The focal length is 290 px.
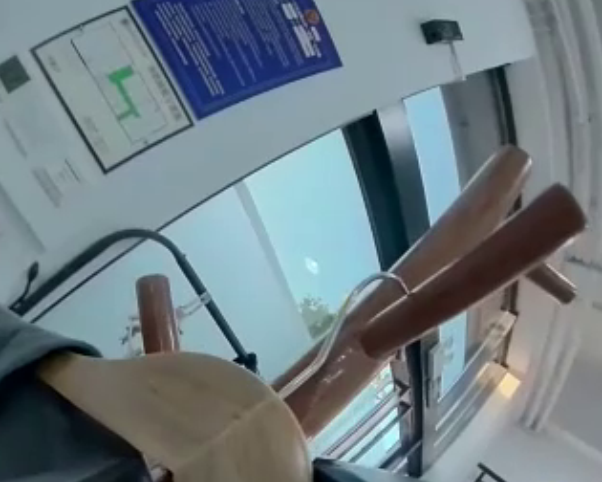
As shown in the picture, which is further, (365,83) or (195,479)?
(365,83)

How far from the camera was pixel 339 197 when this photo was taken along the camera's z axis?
1.370 m

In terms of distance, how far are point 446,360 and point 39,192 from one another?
2.431 meters

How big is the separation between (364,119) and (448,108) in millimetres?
1371

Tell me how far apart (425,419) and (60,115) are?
2.855 m

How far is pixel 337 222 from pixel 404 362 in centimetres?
109.2

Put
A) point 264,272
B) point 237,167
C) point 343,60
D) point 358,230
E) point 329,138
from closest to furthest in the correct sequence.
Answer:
point 237,167 < point 343,60 < point 264,272 < point 329,138 < point 358,230

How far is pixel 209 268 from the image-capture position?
3.182ft

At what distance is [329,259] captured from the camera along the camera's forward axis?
54.50 inches

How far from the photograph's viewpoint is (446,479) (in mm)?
2708

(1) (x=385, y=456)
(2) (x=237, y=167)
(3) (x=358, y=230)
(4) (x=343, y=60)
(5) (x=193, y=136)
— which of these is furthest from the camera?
(1) (x=385, y=456)

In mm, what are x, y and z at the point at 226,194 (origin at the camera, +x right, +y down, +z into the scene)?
(-251, -168, 996)

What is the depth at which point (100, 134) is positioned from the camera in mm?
464

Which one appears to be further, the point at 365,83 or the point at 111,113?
the point at 365,83

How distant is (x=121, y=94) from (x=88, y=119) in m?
0.079

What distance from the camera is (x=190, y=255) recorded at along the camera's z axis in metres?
0.918

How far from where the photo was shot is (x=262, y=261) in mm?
1117

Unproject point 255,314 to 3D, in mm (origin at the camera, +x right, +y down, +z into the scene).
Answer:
(-178, 292, 1119)

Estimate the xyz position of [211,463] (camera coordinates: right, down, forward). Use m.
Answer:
(-0.022, 0.060, 0.060)

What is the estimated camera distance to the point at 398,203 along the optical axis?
1391mm

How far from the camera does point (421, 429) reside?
215.1cm

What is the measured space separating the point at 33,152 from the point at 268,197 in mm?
817

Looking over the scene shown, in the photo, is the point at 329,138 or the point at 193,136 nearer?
the point at 193,136
